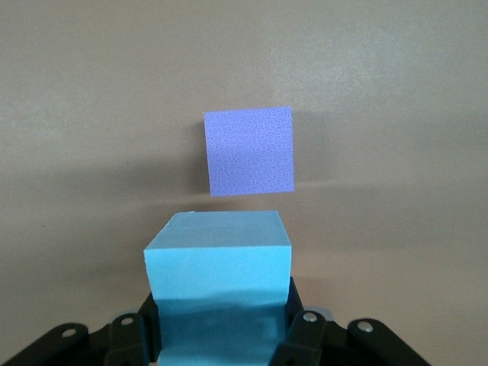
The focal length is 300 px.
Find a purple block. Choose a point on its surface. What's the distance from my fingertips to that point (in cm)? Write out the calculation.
Where the fingertips would meet: at (226, 291), depth ≈ 16.4 cm
Purple block: at (251, 150), depth ≈ 20.3 cm
Forward = object depth − fingertip depth = 20.3 − 16.4 = 3.9 cm
Right of the fingertips ≈ 1.4 cm
Down from the fingertips ≈ -8.3 cm
Straight-line distance = √(forward² + right² + down²) = √(3.9² + 1.4² + (-8.3)²) = 9.3 cm
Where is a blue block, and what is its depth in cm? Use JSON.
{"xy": [221, 287], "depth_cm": 12.3}
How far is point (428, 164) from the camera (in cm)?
26.3
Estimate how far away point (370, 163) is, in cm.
26.3
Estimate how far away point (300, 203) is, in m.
0.27
